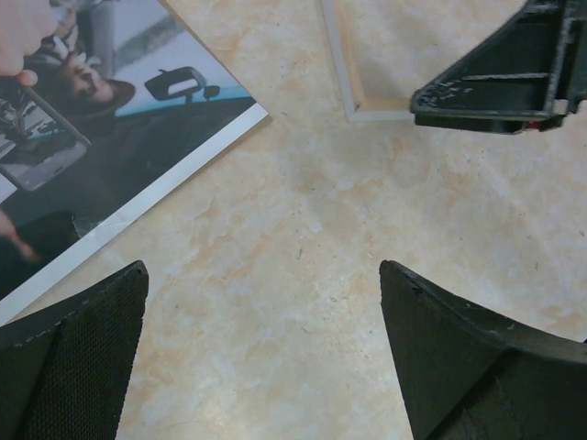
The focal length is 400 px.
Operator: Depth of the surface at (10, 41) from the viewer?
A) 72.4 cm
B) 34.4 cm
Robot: B) 34.4 cm
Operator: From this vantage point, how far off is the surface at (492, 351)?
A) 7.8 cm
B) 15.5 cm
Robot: A) 7.8 cm
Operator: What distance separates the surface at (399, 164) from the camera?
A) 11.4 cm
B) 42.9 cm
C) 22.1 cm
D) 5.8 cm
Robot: B) 42.9 cm
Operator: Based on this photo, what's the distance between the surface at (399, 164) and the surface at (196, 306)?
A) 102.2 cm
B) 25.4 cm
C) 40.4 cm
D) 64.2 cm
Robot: B) 25.4 cm
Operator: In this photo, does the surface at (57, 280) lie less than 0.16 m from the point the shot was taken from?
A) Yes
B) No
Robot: B) No
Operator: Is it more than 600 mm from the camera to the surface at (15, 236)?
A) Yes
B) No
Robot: B) No
